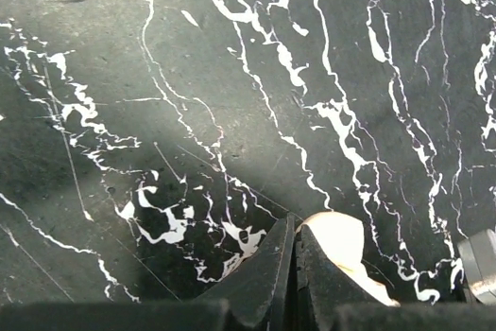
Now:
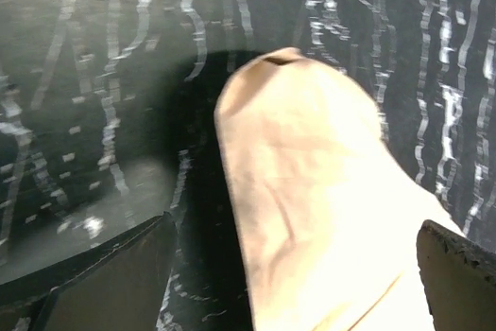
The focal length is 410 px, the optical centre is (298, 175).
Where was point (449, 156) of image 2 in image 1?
[363, 163]
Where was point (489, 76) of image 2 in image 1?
[385, 57]
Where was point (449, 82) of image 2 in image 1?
[320, 98]
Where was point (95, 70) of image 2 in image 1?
out of view
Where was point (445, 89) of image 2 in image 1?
[317, 108]
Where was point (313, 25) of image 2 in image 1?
[88, 157]
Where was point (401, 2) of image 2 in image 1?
[198, 67]
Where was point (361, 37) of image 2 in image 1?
[160, 131]
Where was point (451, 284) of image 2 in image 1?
on the gripper
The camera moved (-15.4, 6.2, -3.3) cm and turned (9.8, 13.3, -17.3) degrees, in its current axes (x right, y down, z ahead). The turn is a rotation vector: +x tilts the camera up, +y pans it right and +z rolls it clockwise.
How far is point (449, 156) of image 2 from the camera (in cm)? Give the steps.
Match in image 1: (363, 163)
Lens distortion: small
Corrected for the turn = (363, 163) rotated by (-9.8, -13.3, 17.3) degrees = (259, 238)
Disparity in x = 259 - 449 = -190 px
Pixels from centre = 259 - 298 = -39 px
Depth = (focal length * move right - pixels from centre * move ahead) / disparity = (410 * (-15.4) - (-39) * (-3.3)) / (-190) = (-6314 - 128.7) / (-190) = -6442.7 / (-190) = 33.9 cm
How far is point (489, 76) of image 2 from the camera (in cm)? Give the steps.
Match in image 1: (385, 57)
Lens distortion: small
Corrected for the turn = (385, 57) rotated by (-9.8, -13.3, 17.3) degrees = (308, 147)
Disparity in x = 308 - 489 = -181 px
Pixels from centre = 308 - 298 = 10 px
Depth = (focal length * move right - pixels from centre * move ahead) / disparity = (410 * (-15.4) - 10 * (-3.3)) / (-181) = (-6314 - (-33)) / (-181) = -6281 / (-181) = 34.7 cm
